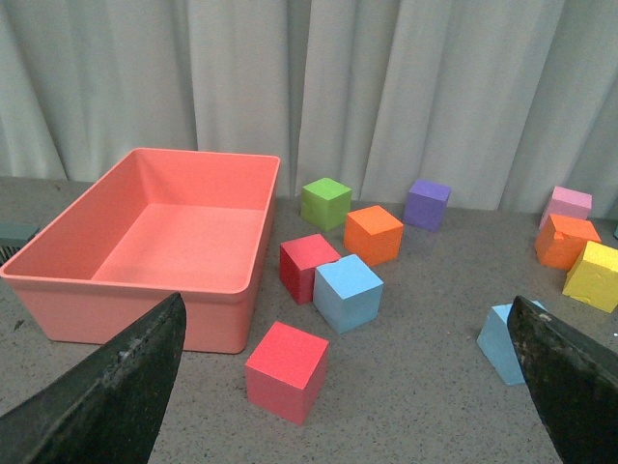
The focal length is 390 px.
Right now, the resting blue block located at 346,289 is 33 centimetres from the gripper tips.
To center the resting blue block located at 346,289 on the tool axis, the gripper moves 3 centimetres to the right and 20 centimetres down.
